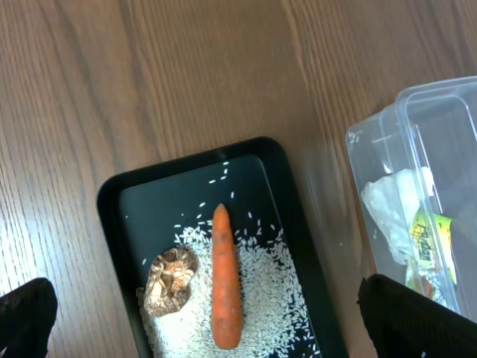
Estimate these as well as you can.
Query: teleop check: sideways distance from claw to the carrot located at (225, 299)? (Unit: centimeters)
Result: 1.6 cm to the right
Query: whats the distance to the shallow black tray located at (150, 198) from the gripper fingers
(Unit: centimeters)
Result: 23.6 cm
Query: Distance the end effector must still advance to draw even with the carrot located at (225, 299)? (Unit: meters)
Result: 0.154 m
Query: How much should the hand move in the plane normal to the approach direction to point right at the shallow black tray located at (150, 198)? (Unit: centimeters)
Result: 5.8 cm to the left / 8.7 cm down
